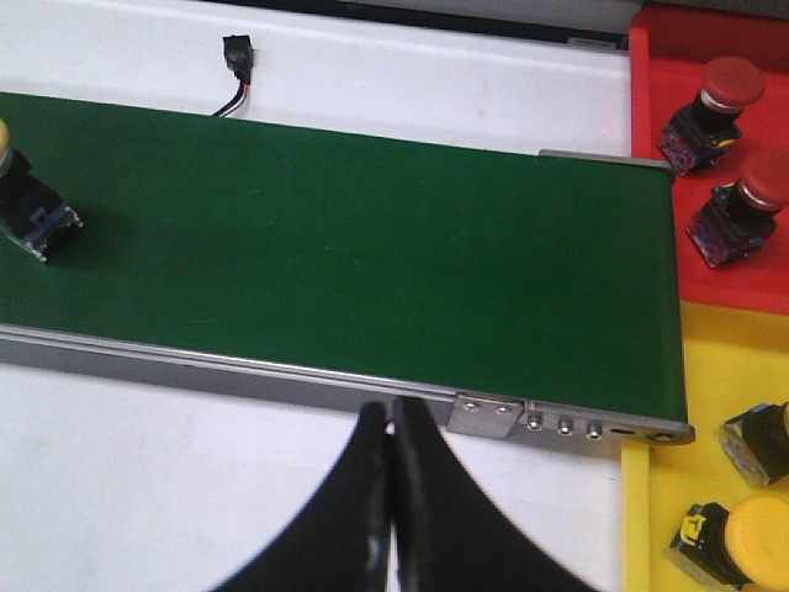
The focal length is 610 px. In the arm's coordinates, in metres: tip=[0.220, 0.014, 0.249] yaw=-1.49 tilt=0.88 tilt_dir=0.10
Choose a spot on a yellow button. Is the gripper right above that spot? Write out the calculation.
Yellow button: pixel (757, 524)
Going straight down, the gripper lands at: (412, 549)
Error right in the image ≈ 0.146 m
Error up in the image ≈ 0.007 m
Image right, in the arm's axes = (cos(yaw), sin(yaw)) = (cos(-1.49), sin(-1.49)) = (0.081, -0.997)
Image up, in the arm's axes = (-sin(yaw), cos(yaw)) = (0.997, 0.081)
Move = error right × image right + error up × image up = 0.146 × (0.081, -0.997) + 0.007 × (0.997, 0.081) = (0.019, -0.145) m
Goal = tip + move = (0.220, 0.014) + (0.019, -0.145) = (0.239, -0.131) m
Distance to move = √(0.019² + (-0.145)²) = 0.146 m
Lined up (within 0.02 m)? 0.146 ≥ 0.02, so no
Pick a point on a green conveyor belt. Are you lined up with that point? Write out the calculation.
Green conveyor belt: pixel (470, 270)
Going straight down, the gripper lands at: (412, 549)
Error right in the image ≈ 0.034 m
Error up in the image ≈ 0.135 m
Image right, in the arm's axes = (cos(yaw), sin(yaw)) = (cos(-1.49), sin(-1.49)) = (0.081, -0.997)
Image up, in the arm's axes = (-sin(yaw), cos(yaw)) = (0.997, 0.081)
Move = error right × image right + error up × image up = 0.034 × (0.081, -0.997) + 0.135 × (0.997, 0.081) = (0.137, -0.023) m
Goal = tip + move = (0.220, 0.014) + (0.137, -0.023) = (0.357, -0.009) m
Distance to move = √(0.137² + (-0.023)²) = 0.139 m
Lined up (within 0.02 m)? 0.139 ≥ 0.02, so no
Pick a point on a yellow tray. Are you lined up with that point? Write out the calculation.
Yellow tray: pixel (735, 348)
Going straight down, the gripper lands at: (412, 549)
Error right in the image ≈ 0.198 m
Error up in the image ≈ 0.117 m
Image right, in the arm's axes = (cos(yaw), sin(yaw)) = (cos(-1.49), sin(-1.49)) = (0.081, -0.997)
Image up, in the arm's axes = (-sin(yaw), cos(yaw)) = (0.997, 0.081)
Move = error right × image right + error up × image up = 0.198 × (0.081, -0.997) + 0.117 × (0.997, 0.081) = (0.133, -0.188) m
Goal = tip + move = (0.220, 0.014) + (0.133, -0.188) = (0.353, -0.174) m
Distance to move = √(0.133² + (-0.188)²) = 0.230 m
Lined up (within 0.02 m)? 0.230 ≥ 0.02, so no
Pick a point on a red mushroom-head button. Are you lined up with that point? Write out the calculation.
Red mushroom-head button: pixel (735, 83)
Going straight down, the gripper lands at: (412, 549)
Error right in the image ≈ 0.201 m
Error up in the image ≈ 0.256 m
Image right, in the arm's axes = (cos(yaw), sin(yaw)) = (cos(-1.49), sin(-1.49)) = (0.081, -0.997)
Image up, in the arm's axes = (-sin(yaw), cos(yaw)) = (0.997, 0.081)
Move = error right × image right + error up × image up = 0.201 × (0.081, -0.997) + 0.256 × (0.997, 0.081) = (0.272, -0.180) m
Goal = tip + move = (0.220, 0.014) + (0.272, -0.180) = (0.492, -0.166) m
Distance to move = √(0.272² + (-0.180)²) = 0.326 m
Lined up (within 0.02 m)? 0.326 ≥ 0.02, so no
